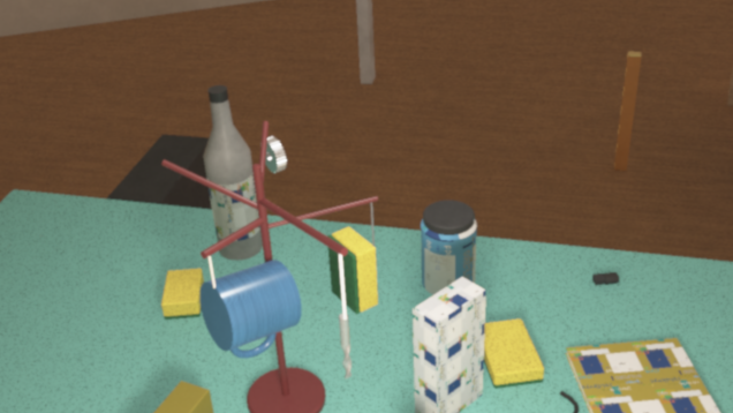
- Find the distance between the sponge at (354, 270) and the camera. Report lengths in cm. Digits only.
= 112
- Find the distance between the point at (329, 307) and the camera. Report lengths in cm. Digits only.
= 138
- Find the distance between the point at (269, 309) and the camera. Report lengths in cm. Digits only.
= 102
